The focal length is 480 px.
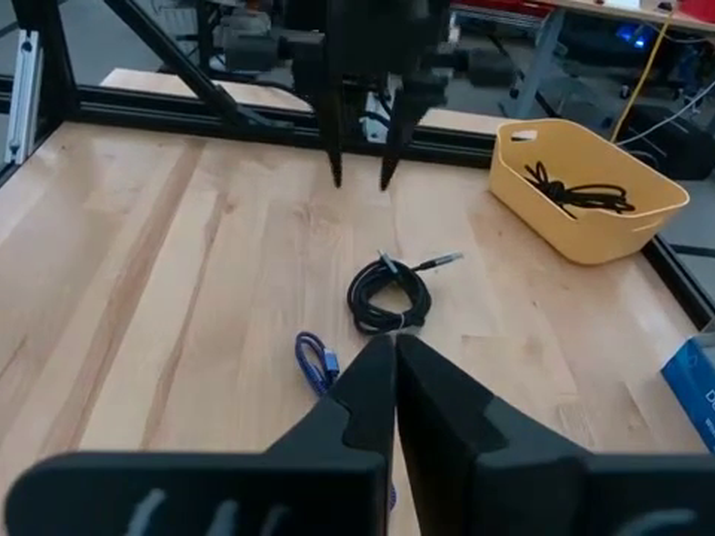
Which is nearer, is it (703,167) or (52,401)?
(52,401)

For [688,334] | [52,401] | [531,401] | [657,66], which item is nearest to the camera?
[52,401]

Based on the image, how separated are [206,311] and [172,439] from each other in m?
0.11

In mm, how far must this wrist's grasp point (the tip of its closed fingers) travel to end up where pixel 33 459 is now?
290

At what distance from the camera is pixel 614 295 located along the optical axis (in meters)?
0.49

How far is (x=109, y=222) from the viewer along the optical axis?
46.0 cm

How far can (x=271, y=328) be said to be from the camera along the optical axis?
393mm

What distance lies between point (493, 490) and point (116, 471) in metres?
0.04

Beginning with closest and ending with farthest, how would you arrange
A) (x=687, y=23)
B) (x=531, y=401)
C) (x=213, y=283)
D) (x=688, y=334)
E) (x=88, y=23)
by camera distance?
1. (x=531, y=401)
2. (x=213, y=283)
3. (x=688, y=334)
4. (x=687, y=23)
5. (x=88, y=23)

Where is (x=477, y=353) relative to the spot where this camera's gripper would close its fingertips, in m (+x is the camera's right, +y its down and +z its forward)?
(0.093, 0.054, 0.298)

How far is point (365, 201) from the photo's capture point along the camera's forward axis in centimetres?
55.3

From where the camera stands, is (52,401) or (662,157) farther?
(662,157)

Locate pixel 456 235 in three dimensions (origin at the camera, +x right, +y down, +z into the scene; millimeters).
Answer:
(109, -35, 531)

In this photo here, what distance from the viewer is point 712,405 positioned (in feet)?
1.22

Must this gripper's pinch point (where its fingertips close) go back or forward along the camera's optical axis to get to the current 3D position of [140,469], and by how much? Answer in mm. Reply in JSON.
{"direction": "back", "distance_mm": 76}

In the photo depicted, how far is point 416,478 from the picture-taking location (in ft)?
0.28

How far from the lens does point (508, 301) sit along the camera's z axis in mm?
462

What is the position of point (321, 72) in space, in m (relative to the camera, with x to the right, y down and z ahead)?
(-0.022, -0.118, 0.288)

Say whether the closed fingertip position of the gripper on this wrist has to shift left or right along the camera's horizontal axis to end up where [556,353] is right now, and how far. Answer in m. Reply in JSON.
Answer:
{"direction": "right", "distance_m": 0.166}

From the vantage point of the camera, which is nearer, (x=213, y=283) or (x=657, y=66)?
(x=213, y=283)

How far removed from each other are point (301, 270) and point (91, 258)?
18.8 cm

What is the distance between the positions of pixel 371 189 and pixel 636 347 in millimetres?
320

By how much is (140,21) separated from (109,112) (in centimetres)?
12.6

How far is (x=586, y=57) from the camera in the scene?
2826mm

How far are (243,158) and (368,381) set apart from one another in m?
0.55

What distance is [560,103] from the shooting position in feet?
10.20

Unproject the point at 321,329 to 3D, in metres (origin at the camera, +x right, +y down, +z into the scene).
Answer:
(-0.031, 0.052, 0.400)
